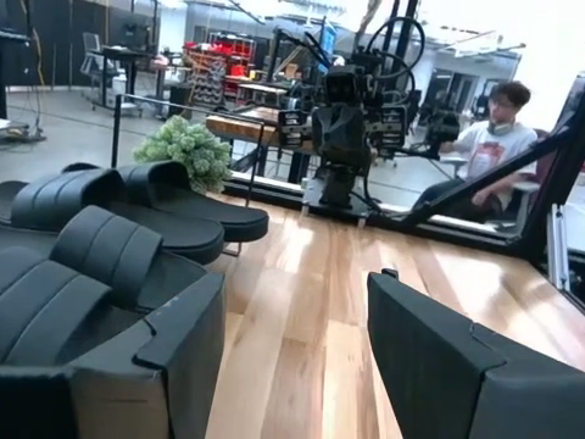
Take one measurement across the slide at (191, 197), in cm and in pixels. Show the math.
True size: about 19.4 cm
Endpoints: (119, 167), (268, 229)
Size in pixels = sqrt((268 - 119)^2 + (229 - 167)^2) = 161 px
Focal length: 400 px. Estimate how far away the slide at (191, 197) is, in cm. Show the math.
Distance = focal length * true size / size in pixels = 400 * 19.4 / 161 = 48.2 cm
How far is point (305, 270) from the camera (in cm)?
54.8
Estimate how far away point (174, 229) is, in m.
0.41
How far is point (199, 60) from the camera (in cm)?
467.7
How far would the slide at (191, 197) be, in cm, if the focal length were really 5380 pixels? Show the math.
Distance = focal length * true size / size in pixels = 5380 * 19.4 / 161 = 648.3 cm
